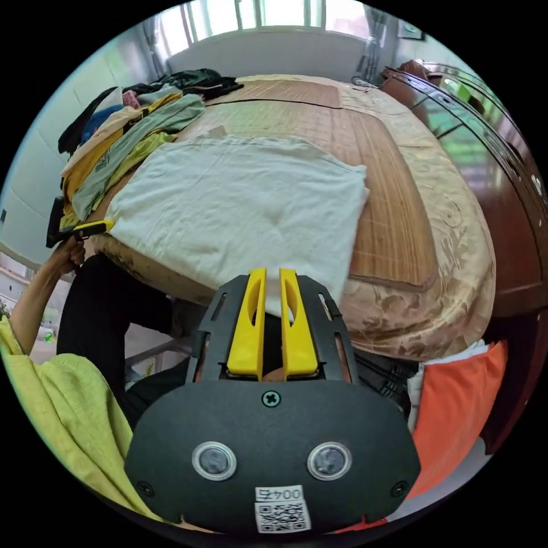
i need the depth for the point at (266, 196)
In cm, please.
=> 24.9 cm
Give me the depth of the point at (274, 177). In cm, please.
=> 26.3 cm
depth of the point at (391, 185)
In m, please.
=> 0.260 m
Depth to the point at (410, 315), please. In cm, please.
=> 20.1 cm
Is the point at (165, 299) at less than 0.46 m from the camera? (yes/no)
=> no
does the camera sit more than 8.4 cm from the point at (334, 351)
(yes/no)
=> no
